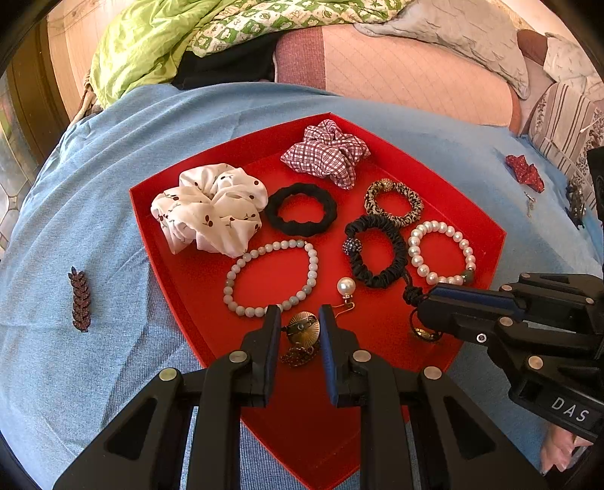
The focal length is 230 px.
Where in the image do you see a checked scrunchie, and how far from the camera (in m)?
[326, 152], 0.185 m

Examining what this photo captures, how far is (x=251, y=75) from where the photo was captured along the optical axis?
413mm

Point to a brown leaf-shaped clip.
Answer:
[80, 300]

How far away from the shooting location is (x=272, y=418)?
0.102m

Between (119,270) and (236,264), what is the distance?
104mm

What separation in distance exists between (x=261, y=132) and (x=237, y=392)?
0.714 feet

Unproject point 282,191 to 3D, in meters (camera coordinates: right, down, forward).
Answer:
(-0.014, -0.050, 0.186)

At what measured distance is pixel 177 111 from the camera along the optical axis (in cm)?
28.2

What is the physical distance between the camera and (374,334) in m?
0.132

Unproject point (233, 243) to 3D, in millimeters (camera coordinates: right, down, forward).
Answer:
(-43, -6, 145)

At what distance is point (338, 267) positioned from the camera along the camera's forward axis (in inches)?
6.24

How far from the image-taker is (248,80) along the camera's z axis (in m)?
0.418

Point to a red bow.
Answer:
(524, 173)

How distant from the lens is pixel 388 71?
379 millimetres

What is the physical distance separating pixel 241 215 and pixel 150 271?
0.273ft

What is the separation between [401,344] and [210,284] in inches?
5.10

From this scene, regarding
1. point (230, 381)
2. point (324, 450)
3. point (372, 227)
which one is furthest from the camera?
point (372, 227)

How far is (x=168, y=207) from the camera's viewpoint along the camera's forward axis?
0.125 metres

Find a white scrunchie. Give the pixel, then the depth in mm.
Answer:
(207, 214), 128 mm

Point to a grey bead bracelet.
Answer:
[271, 279]

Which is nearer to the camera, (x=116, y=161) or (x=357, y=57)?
(x=116, y=161)

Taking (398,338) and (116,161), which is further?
(116,161)

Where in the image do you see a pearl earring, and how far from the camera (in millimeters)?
(345, 288), 141 millimeters
